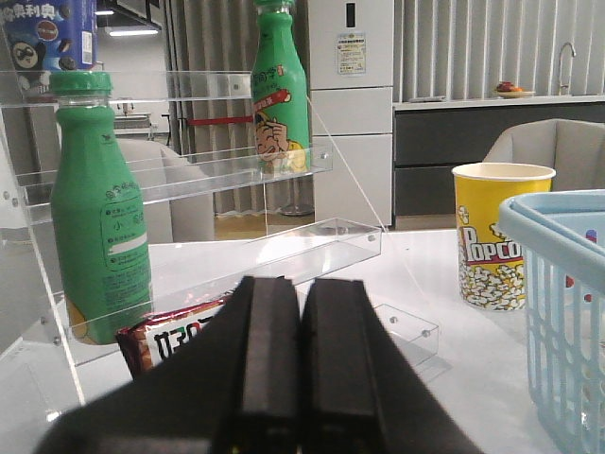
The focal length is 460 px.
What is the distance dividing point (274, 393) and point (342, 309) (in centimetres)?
2.7

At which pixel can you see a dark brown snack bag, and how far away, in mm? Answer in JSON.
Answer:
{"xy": [165, 341], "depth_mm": 335}

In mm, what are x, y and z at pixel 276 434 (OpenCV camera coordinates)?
(-4, 34, 70)

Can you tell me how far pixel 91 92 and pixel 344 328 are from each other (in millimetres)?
306

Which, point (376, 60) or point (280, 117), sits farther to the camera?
point (376, 60)

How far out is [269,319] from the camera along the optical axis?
0.095 metres

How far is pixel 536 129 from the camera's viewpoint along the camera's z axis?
1.733 meters

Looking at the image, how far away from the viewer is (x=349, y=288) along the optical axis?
106mm

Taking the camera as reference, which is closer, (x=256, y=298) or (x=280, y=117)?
(x=256, y=298)

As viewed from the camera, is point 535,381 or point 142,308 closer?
point 142,308

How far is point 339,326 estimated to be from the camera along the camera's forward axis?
89mm

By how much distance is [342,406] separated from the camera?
6.8cm

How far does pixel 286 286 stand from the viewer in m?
0.110

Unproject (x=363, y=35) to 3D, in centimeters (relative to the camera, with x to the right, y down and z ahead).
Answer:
(45.6, -129.1, 352.8)

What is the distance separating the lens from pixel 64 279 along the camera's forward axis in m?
0.357

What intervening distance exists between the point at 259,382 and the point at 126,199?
0.304 metres

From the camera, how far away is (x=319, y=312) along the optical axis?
9.4 cm

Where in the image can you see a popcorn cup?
(496,235)

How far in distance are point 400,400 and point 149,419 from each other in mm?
36
